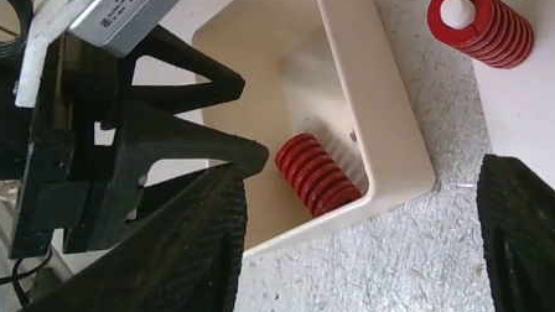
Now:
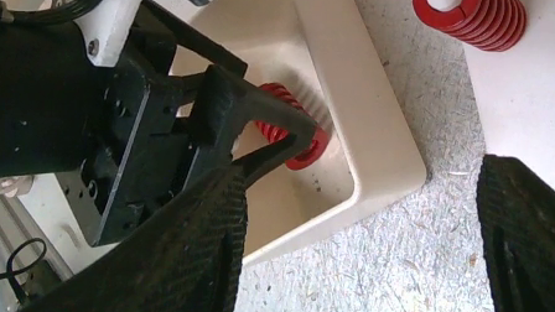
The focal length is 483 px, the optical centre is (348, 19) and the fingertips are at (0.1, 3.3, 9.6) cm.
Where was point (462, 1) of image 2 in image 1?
[475, 20]
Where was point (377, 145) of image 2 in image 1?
[390, 148]
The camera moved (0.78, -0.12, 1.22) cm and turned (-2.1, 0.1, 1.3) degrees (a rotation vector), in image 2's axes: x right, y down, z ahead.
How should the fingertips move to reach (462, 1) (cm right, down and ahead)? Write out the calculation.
In image 1: (475, 20)
Lens distortion: small
With the camera's turn undone = (475, 20) rotated by (2.1, -0.1, -1.3) degrees = (474, -1)
Parallax in x = 474 − 462 = 12 px
Pixels from centre = 474 − 348 = 126 px
Depth = (focal length × move right − pixels from centre × move ahead) / parallax = (483 × 0.78 − 126 × 1.22) / 12 = (376.74 − 153.72) / 12 = 223.02 / 12 = 18.6 cm
Right of the camera = (x − centre x) × depth / focal length = (462 − 348) × 18.6 / 483 = 4.4 cm
Down from the camera = (y − centre y) × depth / focal length = (1 − 19) × 18.6 / 483 = -0.7 cm
From the fingertips = (right, down, depth) − fingertips = (4.4, -0.7, 18.6) − (0.1, 3.3, 9.6) = (4.3, -4.0, 9.0) cm
Is that point where the fingertips would close? no
